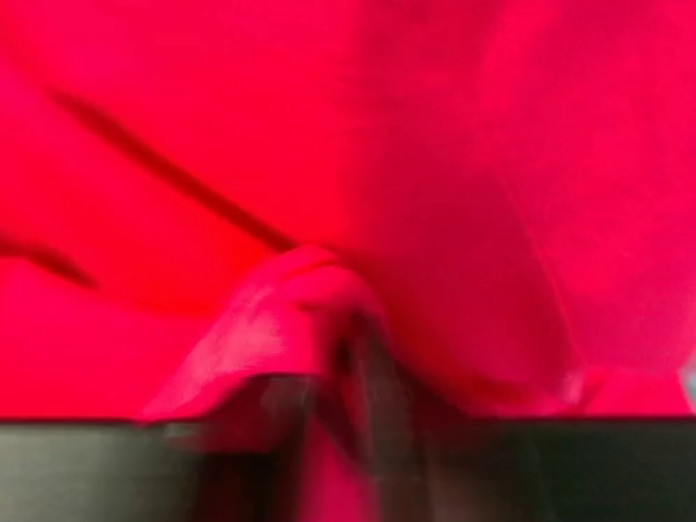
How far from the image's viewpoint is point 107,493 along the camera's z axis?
0.05m

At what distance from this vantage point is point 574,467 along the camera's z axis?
0.143 feet

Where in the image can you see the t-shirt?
[380,93]

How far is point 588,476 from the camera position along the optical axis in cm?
4.3

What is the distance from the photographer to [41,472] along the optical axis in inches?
1.60

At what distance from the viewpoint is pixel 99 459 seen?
4.4cm

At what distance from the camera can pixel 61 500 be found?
1.69 inches

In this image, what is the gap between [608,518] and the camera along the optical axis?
41 mm

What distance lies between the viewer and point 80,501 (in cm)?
4.5
